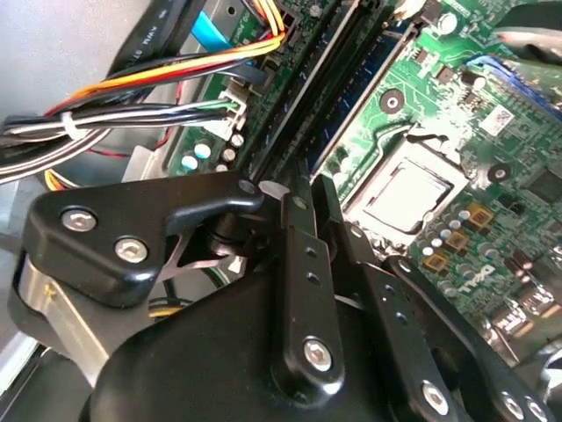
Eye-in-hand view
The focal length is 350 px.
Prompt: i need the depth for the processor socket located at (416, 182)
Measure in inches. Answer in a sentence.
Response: The z-distance from the camera to the processor socket located at (416, 182) is 7.2 in.

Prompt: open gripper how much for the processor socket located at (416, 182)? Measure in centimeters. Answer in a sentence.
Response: From the image, the width of the processor socket located at (416, 182) is estimated at 5.4 cm.

